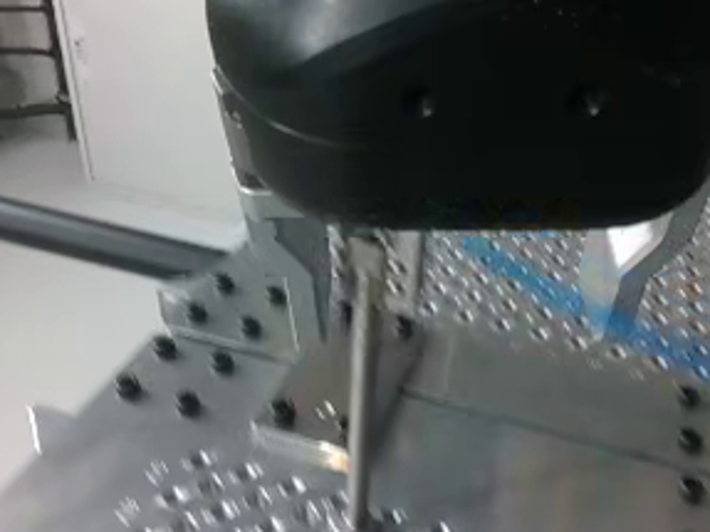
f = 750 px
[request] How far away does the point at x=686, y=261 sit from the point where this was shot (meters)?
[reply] 0.459 m
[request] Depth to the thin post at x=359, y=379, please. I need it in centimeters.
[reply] 24.1 cm
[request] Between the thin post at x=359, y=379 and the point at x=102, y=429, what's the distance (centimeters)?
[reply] 13.9 cm
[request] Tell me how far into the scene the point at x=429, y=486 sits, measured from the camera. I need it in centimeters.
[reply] 30.1 cm
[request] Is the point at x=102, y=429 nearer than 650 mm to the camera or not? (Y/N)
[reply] Y
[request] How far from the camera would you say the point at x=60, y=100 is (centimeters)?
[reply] 212.5 cm
